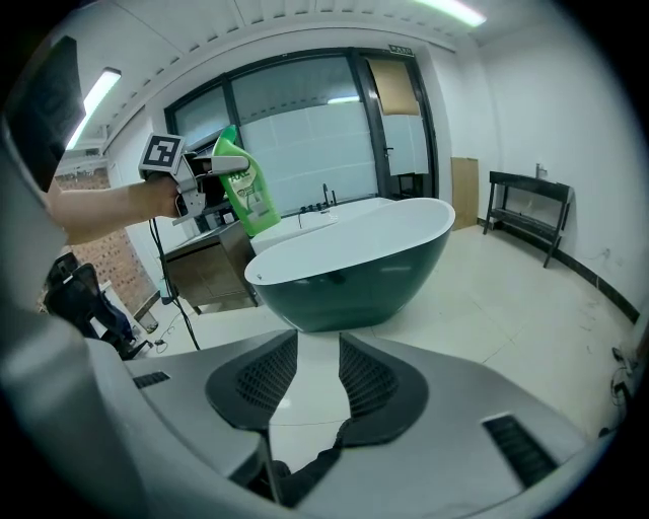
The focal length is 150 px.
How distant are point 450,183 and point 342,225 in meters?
1.733

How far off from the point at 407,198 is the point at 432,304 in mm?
1596

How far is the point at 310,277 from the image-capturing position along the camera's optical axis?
0.616m

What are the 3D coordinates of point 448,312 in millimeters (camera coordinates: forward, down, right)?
(800, 357, 833)

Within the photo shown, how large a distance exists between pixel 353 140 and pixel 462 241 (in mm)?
1783

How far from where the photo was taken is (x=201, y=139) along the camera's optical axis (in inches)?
50.38

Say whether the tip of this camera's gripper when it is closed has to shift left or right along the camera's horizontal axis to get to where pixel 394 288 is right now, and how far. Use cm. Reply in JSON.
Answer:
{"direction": "right", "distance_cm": 34.5}

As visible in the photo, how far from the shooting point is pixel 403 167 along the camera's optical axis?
1673 mm

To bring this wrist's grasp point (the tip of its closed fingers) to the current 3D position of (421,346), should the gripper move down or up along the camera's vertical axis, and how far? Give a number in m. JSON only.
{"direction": "down", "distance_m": 0.433}

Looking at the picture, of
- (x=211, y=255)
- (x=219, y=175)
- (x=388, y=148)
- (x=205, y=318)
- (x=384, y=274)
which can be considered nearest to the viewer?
(x=219, y=175)

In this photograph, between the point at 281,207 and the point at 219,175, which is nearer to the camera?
the point at 219,175

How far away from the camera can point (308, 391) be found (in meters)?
0.623

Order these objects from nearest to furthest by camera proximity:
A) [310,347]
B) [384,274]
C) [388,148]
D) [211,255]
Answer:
1. [384,274]
2. [310,347]
3. [211,255]
4. [388,148]

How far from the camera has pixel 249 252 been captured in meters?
1.408

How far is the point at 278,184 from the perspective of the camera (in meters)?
1.690

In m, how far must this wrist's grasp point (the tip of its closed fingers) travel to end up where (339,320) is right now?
0.786

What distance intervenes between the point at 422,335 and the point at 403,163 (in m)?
1.956

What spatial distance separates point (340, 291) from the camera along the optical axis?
0.657 meters

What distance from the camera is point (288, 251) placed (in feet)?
3.601

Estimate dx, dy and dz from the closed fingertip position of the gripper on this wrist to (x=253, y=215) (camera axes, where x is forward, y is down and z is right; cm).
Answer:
(18.3, -14.1, -13.3)

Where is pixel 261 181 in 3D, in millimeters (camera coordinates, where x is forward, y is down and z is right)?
(281, -157, -125)

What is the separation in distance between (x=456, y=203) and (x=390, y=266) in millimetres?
1942

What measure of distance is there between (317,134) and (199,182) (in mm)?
1804

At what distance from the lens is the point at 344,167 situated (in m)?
1.669

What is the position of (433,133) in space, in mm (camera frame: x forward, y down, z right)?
(1400, -1658, 1475)

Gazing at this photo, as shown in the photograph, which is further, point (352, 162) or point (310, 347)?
point (352, 162)

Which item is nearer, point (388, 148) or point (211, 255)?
point (211, 255)
